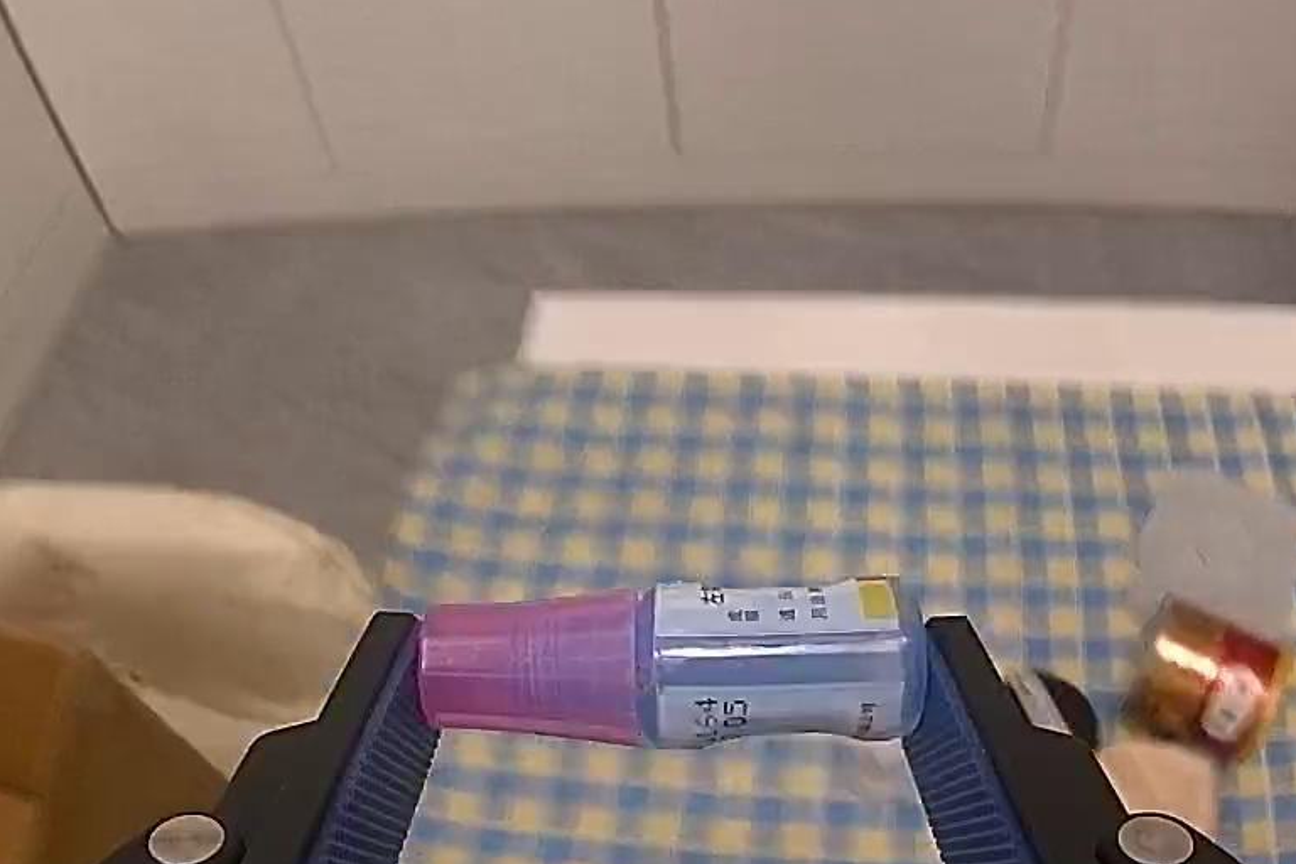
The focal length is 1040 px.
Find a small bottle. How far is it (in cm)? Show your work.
Location: (665, 665)
Endpoints: (669, 584), (674, 746)
Apparent span = √((674 − 669)² + (746 − 584)²) = 162 px
Actual span ≈ 1.8 cm
Distance from the camera = focal length × actual span / apparent span = 1040 × 1.8 / 162 = 11.6 cm
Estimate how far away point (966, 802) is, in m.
0.091
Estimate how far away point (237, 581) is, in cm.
44.2
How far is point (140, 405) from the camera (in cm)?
121.3
